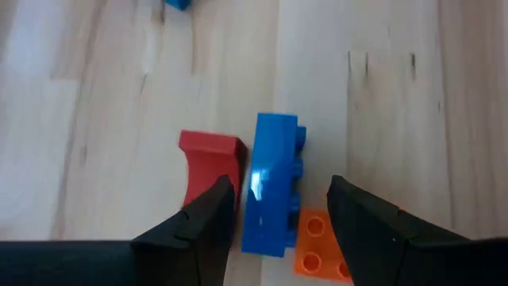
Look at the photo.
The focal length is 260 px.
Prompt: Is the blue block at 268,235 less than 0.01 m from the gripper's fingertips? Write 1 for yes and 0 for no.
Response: 0

